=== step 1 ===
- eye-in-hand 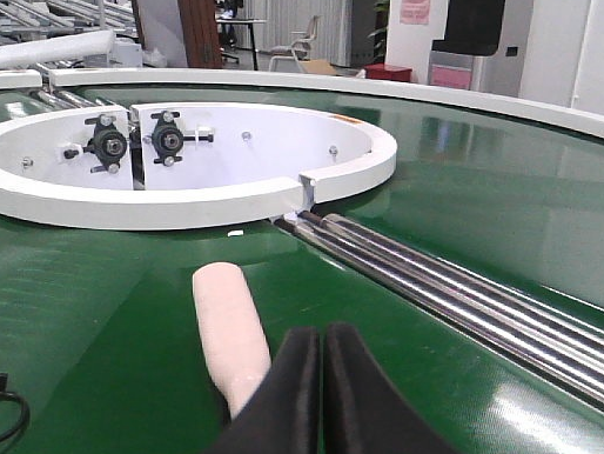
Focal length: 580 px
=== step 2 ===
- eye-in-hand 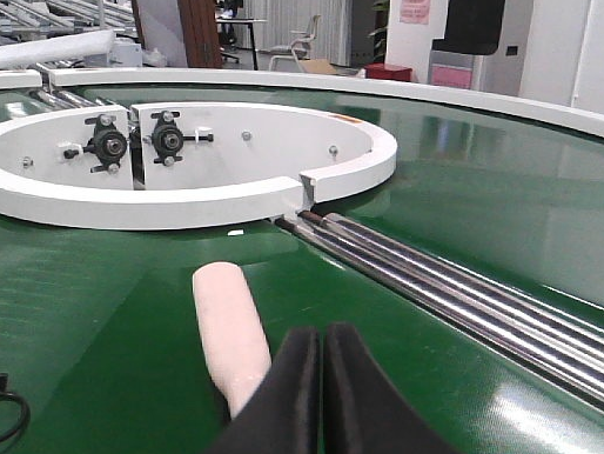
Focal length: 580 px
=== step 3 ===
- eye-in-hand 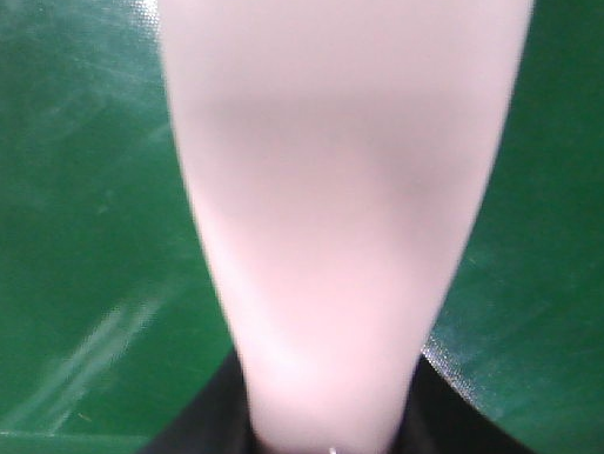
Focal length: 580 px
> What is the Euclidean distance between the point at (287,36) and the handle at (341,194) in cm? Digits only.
2.3
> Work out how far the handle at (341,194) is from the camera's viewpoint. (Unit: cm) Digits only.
8.0
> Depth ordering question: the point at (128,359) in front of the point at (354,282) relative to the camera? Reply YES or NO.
NO
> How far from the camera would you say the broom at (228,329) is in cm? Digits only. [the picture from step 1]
35.9
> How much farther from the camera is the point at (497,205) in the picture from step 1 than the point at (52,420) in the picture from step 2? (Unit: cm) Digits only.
41.0
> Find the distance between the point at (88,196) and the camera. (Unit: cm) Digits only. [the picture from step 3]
20.8
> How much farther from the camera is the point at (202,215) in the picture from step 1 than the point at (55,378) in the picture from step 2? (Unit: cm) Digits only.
23.4
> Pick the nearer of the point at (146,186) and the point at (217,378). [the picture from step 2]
point at (217,378)
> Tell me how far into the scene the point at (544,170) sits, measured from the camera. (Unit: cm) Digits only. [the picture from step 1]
94.4
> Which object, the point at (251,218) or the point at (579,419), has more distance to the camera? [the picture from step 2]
point at (251,218)
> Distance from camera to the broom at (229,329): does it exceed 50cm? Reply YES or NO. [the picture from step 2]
NO
